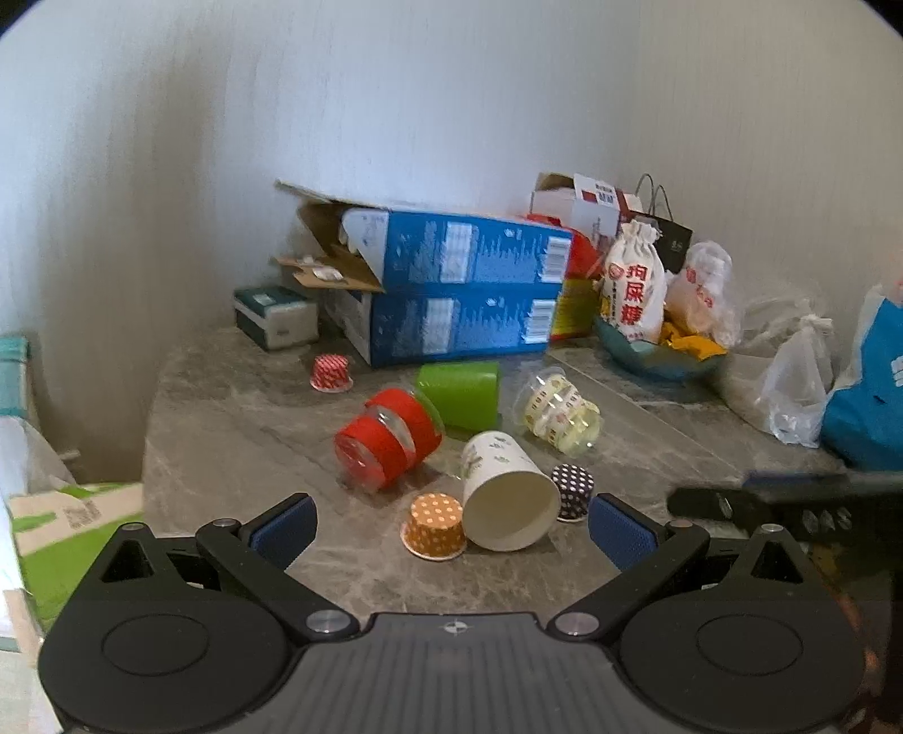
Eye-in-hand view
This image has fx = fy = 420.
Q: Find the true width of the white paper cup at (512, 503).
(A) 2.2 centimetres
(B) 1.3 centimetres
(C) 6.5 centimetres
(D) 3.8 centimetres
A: (C)
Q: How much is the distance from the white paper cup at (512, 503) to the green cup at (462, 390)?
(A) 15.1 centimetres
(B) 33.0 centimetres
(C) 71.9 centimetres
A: (A)
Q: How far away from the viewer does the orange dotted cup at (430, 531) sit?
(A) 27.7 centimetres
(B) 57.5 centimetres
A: (A)
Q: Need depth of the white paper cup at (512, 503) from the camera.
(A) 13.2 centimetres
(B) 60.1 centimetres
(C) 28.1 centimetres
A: (C)
